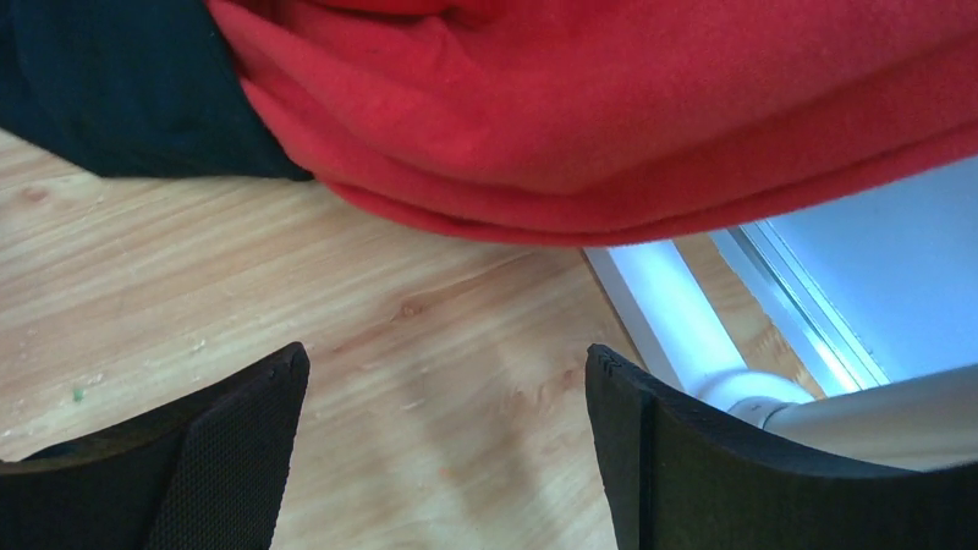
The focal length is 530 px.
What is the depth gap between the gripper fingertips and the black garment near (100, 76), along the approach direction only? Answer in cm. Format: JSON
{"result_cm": 9.2}

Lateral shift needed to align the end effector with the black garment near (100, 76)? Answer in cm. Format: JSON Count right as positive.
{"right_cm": -12.2}

